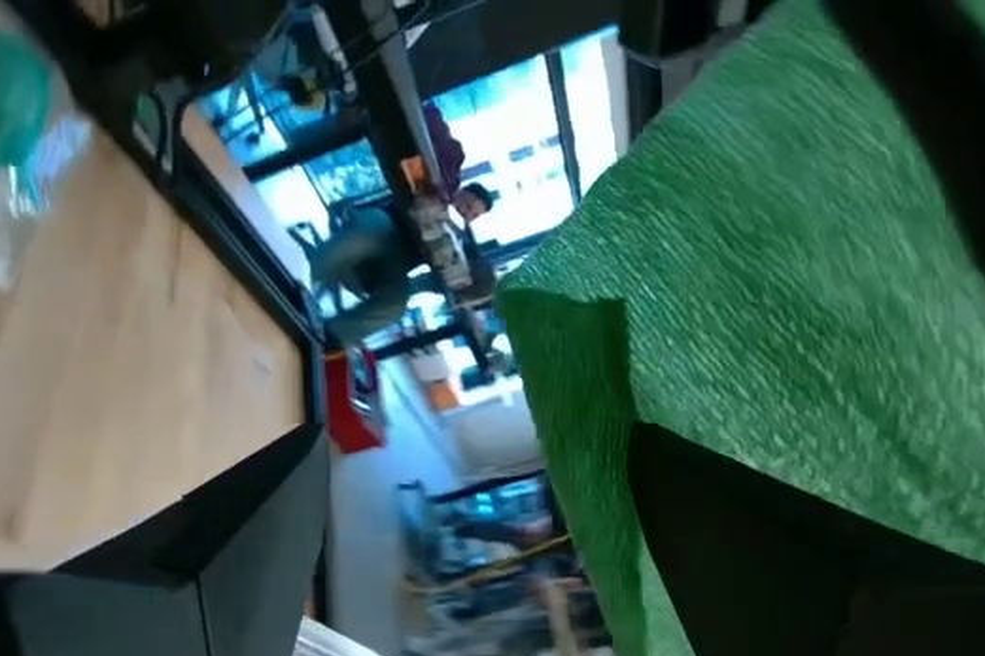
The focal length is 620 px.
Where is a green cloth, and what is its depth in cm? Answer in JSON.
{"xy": [749, 309], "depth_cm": 11.3}
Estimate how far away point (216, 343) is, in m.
0.55
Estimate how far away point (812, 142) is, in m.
0.11
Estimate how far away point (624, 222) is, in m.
0.12
